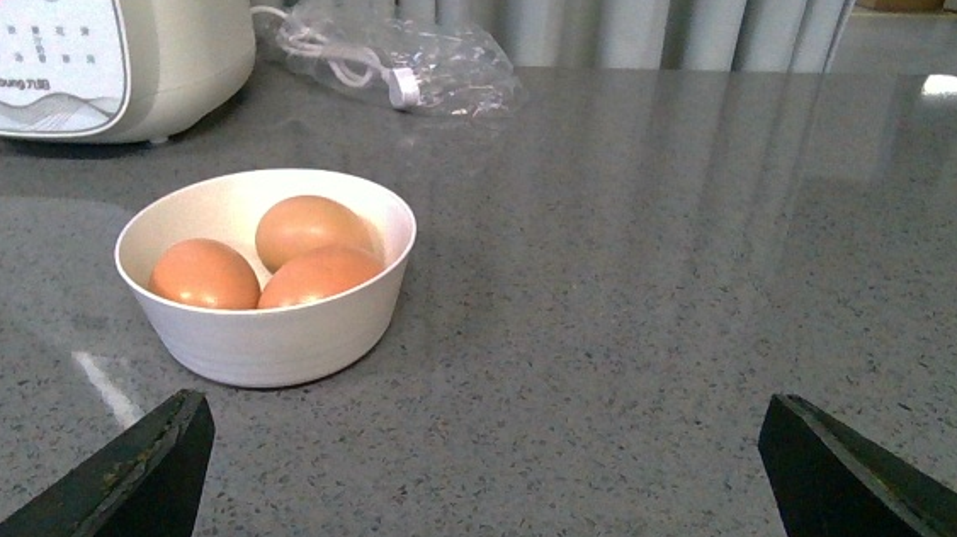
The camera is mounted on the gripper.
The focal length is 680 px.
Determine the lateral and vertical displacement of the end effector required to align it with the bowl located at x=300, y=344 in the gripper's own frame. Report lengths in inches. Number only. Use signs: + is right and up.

-2.0, -3.0

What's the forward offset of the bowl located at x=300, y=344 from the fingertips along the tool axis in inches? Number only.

4.6

